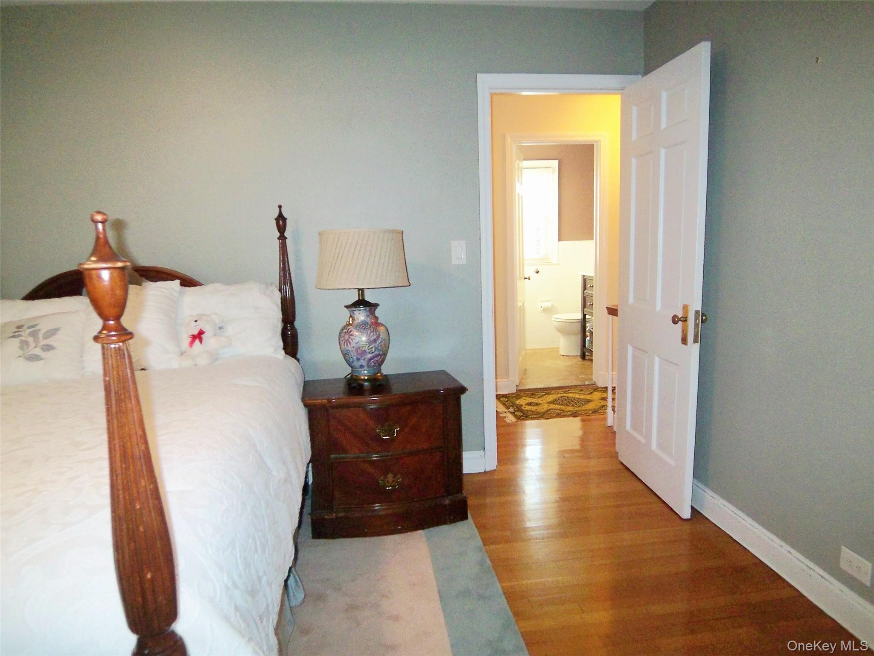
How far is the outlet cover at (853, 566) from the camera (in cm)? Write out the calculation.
Edge pixels: (841, 546), (870, 586)
True size: about 15.4 cm
Size in the image = sqrt((870 - 841)^2 + (586 - 546)^2) = 49 px
Focal length: about 580 px
Distance = focal length * true size / size in the image = 580 * 15.4 / 49 = 182.3 cm
